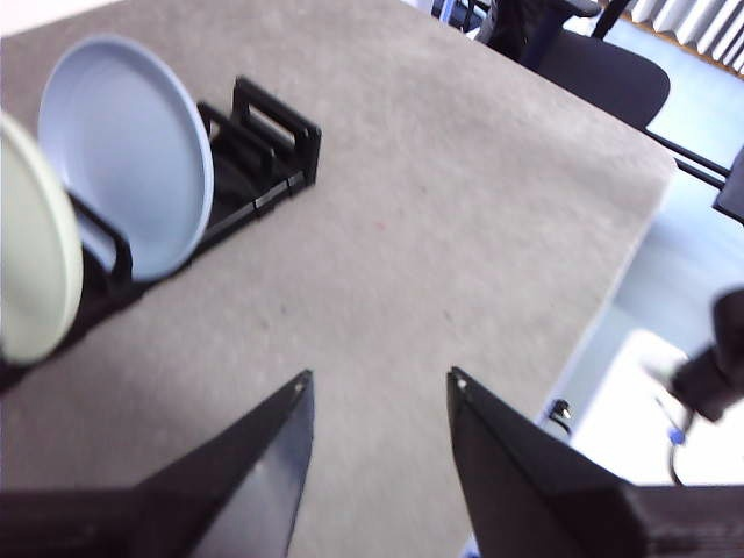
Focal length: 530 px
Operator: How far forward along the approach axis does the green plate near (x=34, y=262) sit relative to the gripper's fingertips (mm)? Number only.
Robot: 256
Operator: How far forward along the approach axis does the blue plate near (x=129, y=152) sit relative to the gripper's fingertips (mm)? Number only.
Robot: 351
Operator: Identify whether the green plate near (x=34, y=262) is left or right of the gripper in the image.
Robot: left
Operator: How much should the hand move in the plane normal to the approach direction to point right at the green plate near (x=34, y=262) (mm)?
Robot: 256 to the left, 53 down
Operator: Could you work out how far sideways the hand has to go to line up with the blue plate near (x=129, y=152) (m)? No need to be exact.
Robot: 0.22 to the left
